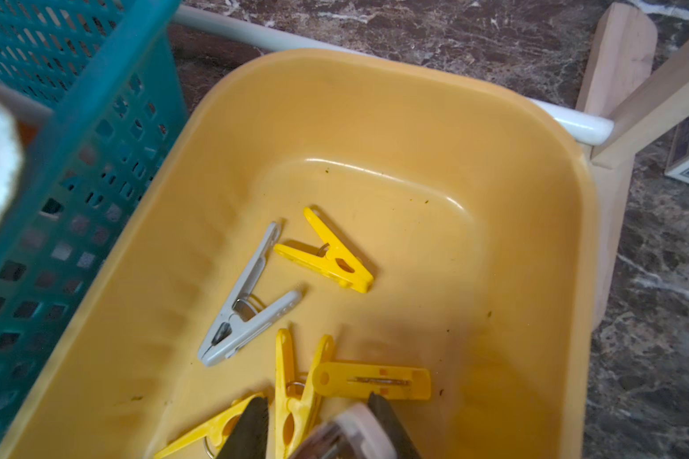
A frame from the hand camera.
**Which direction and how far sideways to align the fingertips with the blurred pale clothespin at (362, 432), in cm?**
1.2 cm to the right

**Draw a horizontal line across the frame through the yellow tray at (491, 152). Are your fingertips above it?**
no

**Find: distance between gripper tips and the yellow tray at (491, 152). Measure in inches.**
5.1 in

